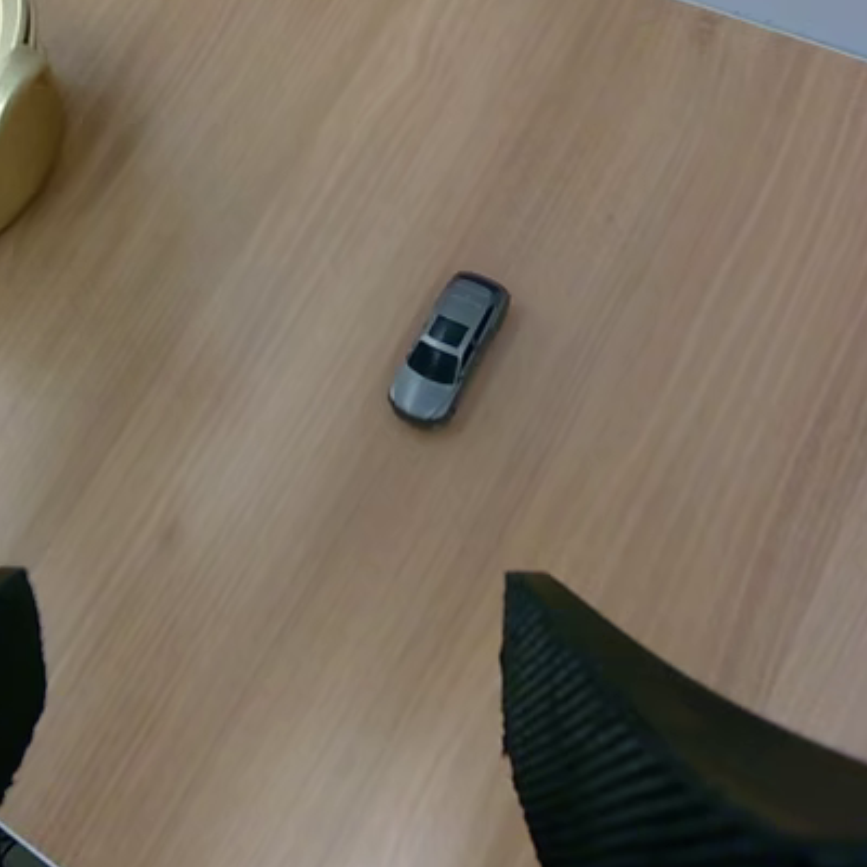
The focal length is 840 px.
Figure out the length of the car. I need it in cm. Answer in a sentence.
It measures roughly 6.5 centimetres.
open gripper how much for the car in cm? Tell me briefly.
Probably around 2.5 centimetres.
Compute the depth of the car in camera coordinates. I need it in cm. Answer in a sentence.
I'd estimate 33.2 centimetres.
